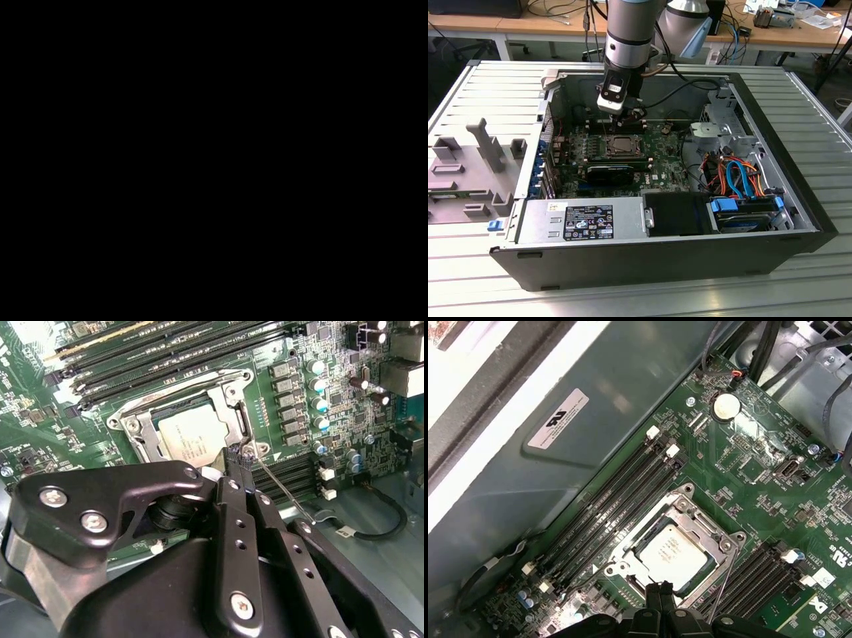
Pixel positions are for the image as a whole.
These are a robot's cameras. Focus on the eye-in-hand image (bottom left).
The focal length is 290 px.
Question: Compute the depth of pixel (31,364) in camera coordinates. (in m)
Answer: Estimated at 0.171 m.

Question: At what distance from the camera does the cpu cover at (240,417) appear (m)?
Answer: It's 0.198 m away.

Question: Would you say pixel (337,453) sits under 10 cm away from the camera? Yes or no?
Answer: no

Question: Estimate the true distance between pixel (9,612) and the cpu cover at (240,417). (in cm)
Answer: Around 25.9 cm, point to point.

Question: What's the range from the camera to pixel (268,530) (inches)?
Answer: Around 4.3 in.

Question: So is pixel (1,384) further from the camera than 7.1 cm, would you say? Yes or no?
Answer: yes

